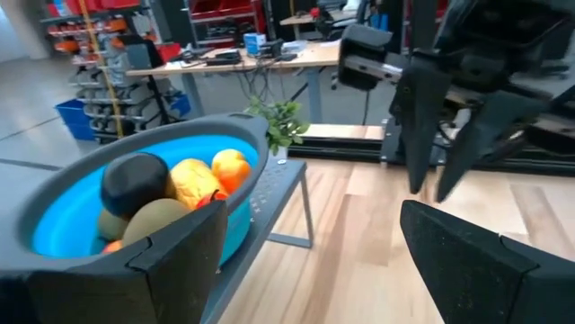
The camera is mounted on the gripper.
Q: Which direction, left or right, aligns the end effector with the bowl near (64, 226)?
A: left
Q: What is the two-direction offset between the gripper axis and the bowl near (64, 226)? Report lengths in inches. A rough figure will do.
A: 8 left; 3 down
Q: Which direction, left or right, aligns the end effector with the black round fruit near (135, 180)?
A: left
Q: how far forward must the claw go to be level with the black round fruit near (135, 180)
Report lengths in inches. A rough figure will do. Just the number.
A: 4
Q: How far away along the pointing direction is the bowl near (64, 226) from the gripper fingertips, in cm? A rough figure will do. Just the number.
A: 11
